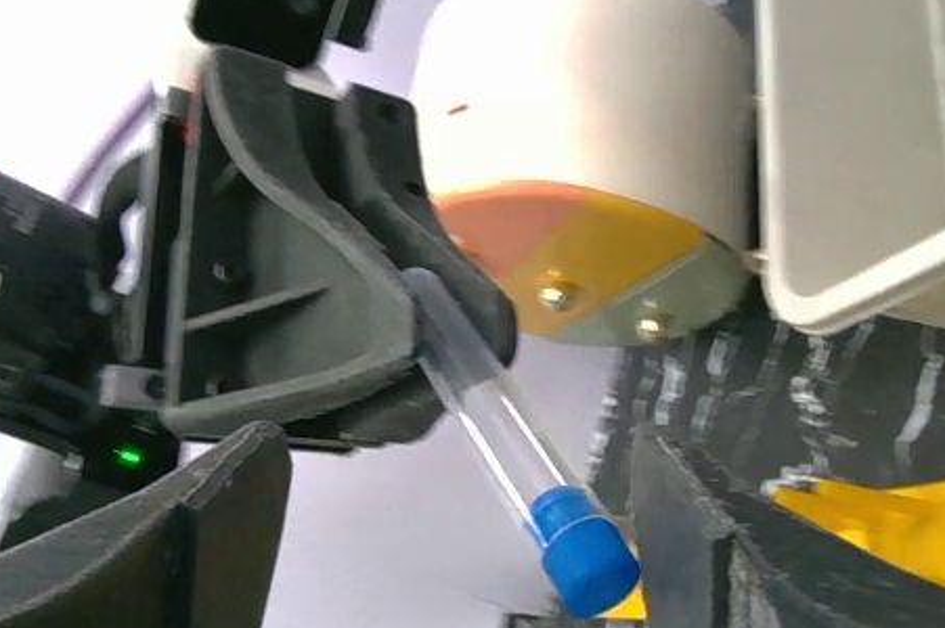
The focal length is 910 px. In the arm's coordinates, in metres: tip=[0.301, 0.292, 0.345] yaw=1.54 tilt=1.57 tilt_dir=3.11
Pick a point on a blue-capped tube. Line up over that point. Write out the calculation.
Blue-capped tube: pixel (583, 551)
Spot straight below the gripper: (496, 452)
Gap right in the image: about 0.014 m
Gap up in the image: about -0.023 m
Image right, in the arm's axes = (cos(yaw), sin(yaw)) = (cos(1.54), sin(1.54)) = (0.031, 1.000)
Image up, in the arm's axes = (-sin(yaw), cos(yaw)) = (-1.000, 0.031)
Move = gap right * image right + gap up * image up = 0.014 * (0.031, 1.000) + (-0.023) * (-1.000, 0.031) = (0.023, 0.013) m
New position = tip + move = (0.301, 0.292) + (0.023, 0.013) = (0.324, 0.305) m
Distance to move = sqrt(0.023^2 + 0.013^2) = 0.026 m
Lined up already (within 0.02 m)? 0.026 >= 0.02, so no
